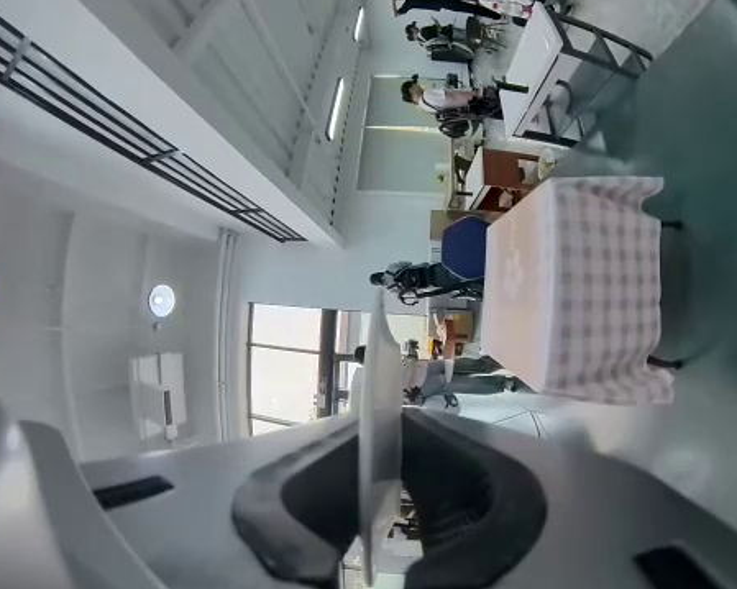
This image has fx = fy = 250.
> I'd like to know the distance between pixel (458, 68) and pixel (181, 283). (in m) Tell me briefly.
That's roughly 7.80 m.
> Give the 3D distance separating the table at pixel (595, 287) and pixel (215, 215). (in m) Tell me briefly.
I get 4.76 m.
